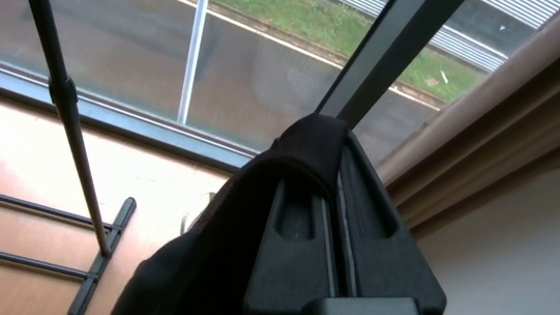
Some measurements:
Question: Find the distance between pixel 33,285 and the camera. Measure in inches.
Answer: 31.5

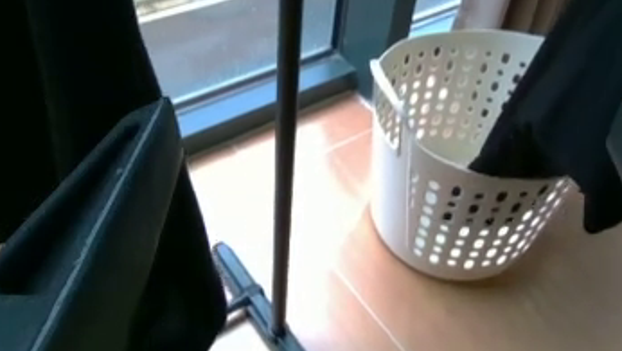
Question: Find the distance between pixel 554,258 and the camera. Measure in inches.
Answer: 44.1

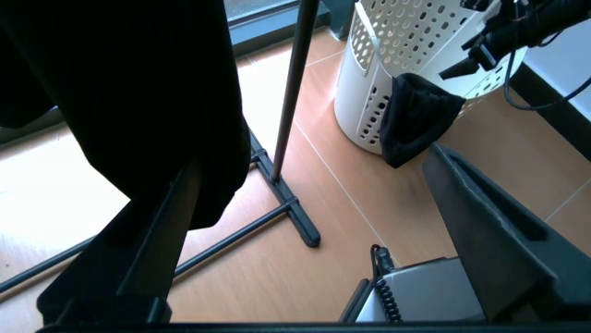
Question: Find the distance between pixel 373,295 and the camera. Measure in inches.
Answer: 18.5

